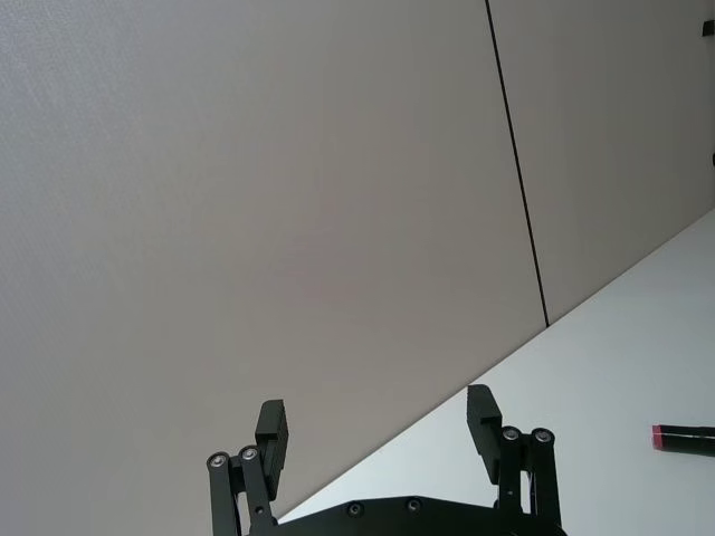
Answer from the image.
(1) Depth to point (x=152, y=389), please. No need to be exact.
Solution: 30 centimetres
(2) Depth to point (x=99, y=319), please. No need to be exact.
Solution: 28 centimetres
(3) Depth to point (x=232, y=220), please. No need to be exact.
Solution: 31 centimetres
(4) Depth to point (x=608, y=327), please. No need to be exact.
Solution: 47 centimetres
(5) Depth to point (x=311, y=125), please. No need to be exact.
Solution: 33 centimetres
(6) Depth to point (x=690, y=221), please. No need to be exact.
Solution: 63 centimetres
